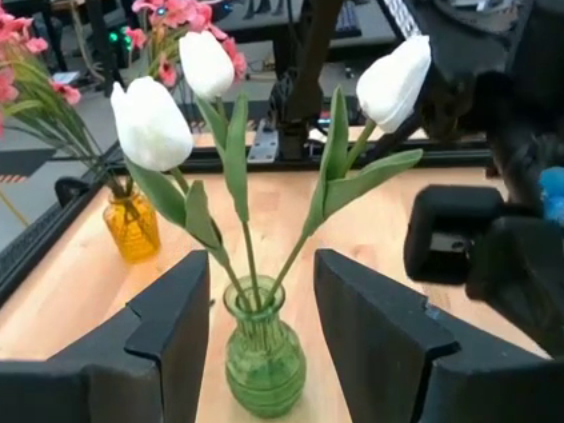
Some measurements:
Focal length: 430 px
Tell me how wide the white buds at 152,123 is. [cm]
3.2 centimetres

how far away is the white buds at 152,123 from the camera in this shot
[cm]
20.1 centimetres

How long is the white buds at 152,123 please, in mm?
46 millimetres

